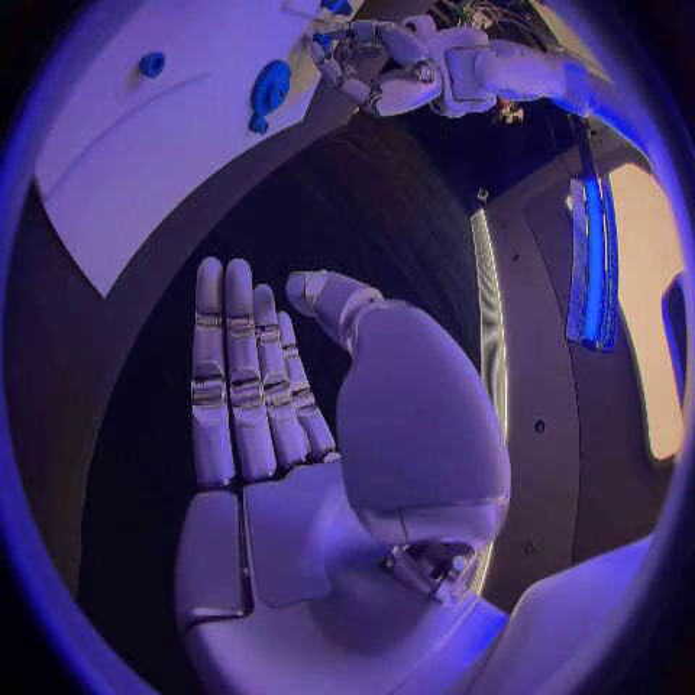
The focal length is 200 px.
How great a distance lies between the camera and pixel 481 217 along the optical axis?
2.424 metres

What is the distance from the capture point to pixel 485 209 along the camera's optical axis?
7.723ft

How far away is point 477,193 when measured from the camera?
7.578ft

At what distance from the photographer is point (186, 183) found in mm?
136

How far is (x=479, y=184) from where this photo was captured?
2.178 metres

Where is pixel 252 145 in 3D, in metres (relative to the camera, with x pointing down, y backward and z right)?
(-0.228, -0.204, -0.126)

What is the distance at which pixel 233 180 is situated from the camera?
0.221 m

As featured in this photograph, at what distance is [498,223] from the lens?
2041mm

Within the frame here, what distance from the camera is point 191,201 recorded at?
0.534 ft

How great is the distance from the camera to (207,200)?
19.2cm
